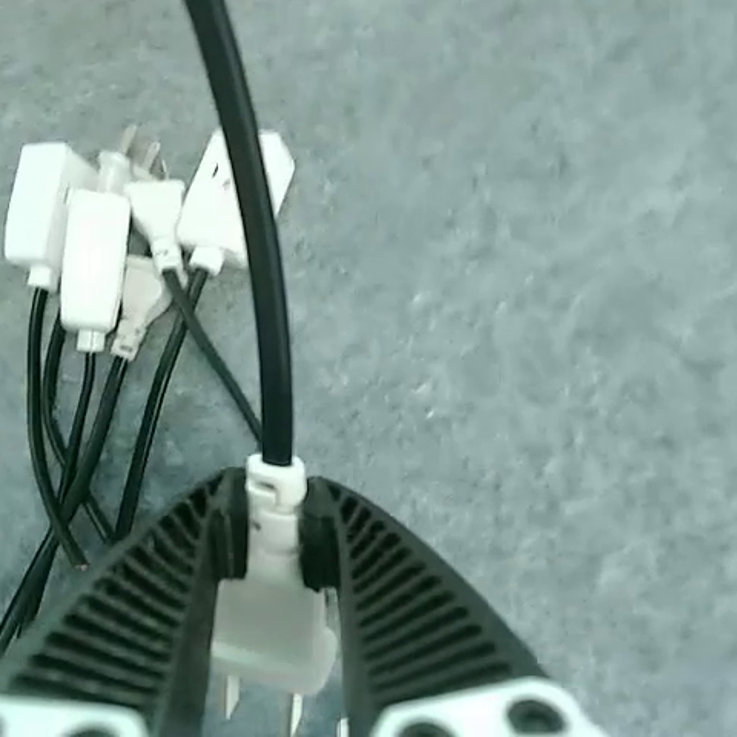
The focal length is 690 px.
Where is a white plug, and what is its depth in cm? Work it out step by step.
Position in the image: (51, 169)
Endpoints: (21, 266), (65, 145)
Apparent size = √((65 - 21)² + (266 - 145)²) = 129 px
Real size ≈ 4.9 cm
Depth = focal length × real size / apparent size = 690 × 4.9 / 129 = 26.2 cm
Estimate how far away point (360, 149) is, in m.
0.261
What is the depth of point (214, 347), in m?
0.241
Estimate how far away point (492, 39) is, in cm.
26.2
